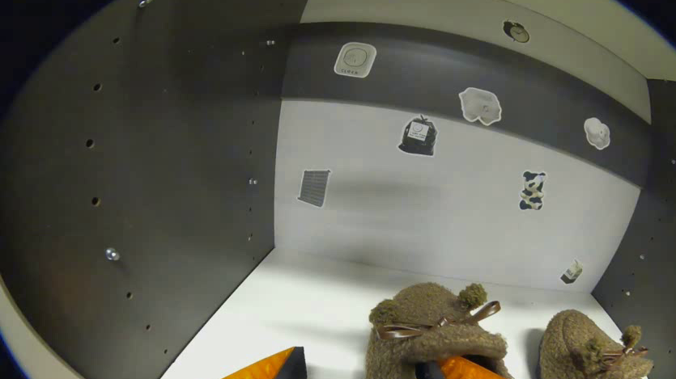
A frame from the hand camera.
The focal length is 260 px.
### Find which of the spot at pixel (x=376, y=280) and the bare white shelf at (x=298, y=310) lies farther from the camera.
Farther: the spot at pixel (x=376, y=280)

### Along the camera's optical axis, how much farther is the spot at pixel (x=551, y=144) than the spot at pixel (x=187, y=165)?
Roughly 6.2 centimeters.

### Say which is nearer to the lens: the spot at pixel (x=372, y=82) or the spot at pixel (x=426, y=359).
That's the spot at pixel (x=426, y=359).

